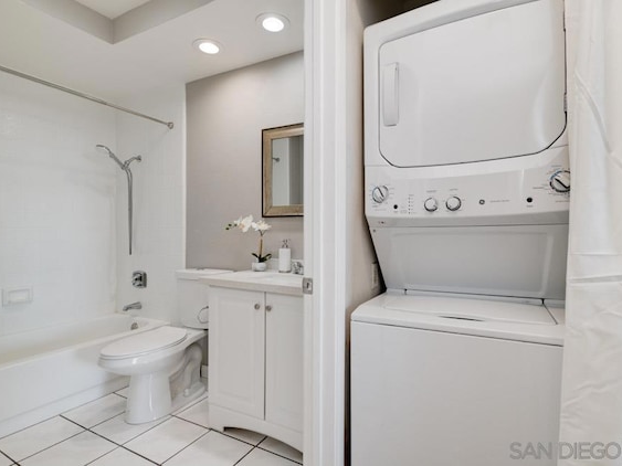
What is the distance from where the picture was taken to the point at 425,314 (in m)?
1.03

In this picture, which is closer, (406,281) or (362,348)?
(362,348)

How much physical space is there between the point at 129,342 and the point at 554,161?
2.28 m

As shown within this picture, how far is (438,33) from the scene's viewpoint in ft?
3.50

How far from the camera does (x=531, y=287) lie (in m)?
1.11

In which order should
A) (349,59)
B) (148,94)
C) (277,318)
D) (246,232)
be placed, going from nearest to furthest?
(349,59), (277,318), (246,232), (148,94)

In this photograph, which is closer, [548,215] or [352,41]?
[548,215]

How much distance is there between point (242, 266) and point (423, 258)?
58.8 inches

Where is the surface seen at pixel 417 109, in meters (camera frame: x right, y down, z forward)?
(0.39, -0.45, 1.11)

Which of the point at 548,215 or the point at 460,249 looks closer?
the point at 548,215

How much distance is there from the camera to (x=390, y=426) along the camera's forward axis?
100cm

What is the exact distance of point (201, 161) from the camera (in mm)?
2576

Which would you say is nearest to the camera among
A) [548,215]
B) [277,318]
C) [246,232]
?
[548,215]

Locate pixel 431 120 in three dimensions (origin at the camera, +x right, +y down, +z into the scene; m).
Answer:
(0.43, -0.40, 1.09)

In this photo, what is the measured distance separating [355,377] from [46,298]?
280 cm

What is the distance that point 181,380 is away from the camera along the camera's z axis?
227 cm

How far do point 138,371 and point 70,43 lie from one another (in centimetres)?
217

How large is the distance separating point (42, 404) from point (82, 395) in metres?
0.22

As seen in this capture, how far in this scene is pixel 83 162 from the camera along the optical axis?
2.88m

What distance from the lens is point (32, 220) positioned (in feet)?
8.47

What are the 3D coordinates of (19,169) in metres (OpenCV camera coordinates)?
(-2.24, -0.49, 2.51)

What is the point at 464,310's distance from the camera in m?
1.03

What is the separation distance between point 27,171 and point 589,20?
3.43 m
